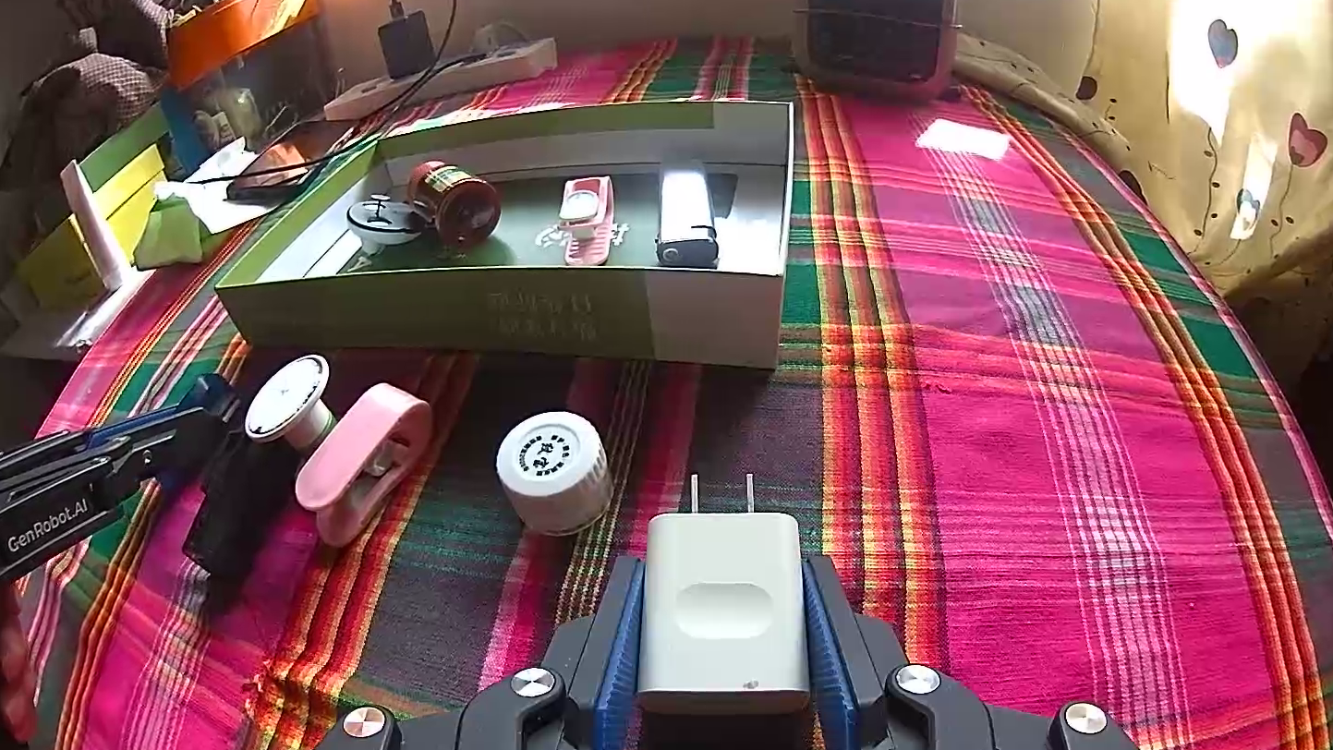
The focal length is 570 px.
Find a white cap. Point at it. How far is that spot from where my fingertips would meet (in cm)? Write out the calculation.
Where the fingertips would meet: pixel (721, 587), depth ~ 12.9 cm
White cap: pixel (548, 463), depth ~ 13.3 cm
Forward = object depth - fingertip depth = 13.3 - 12.9 = 0.4 cm
Right of the fingertips ~ -4.2 cm
Down from the fingertips ~ -2.9 cm
Straight-line distance = sqrt(forward**2 + right**2 + down**2) = sqrt(0.4**2 + (-4.2)**2 + (-2.9)**2) = 5.1 cm
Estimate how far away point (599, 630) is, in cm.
9.3
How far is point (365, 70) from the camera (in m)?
0.527
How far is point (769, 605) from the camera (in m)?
0.107
